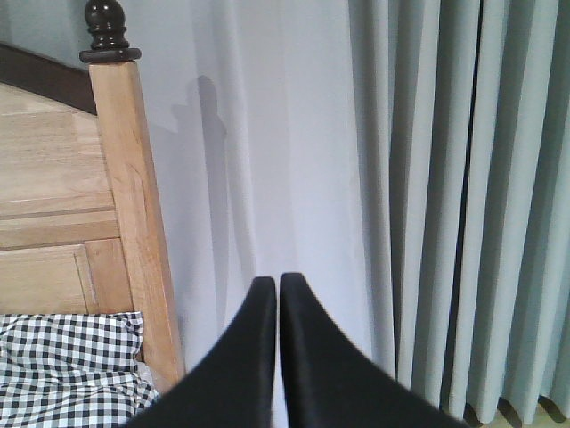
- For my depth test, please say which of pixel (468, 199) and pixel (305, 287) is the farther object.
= pixel (468, 199)
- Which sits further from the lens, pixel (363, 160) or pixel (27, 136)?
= pixel (363, 160)
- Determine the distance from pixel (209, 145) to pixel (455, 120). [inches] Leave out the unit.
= 20.5
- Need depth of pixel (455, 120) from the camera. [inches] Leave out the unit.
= 37.4
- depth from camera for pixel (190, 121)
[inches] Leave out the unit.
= 34.2
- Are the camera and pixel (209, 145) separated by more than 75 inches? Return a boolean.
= False
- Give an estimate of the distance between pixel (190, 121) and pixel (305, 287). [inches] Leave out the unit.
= 31.4
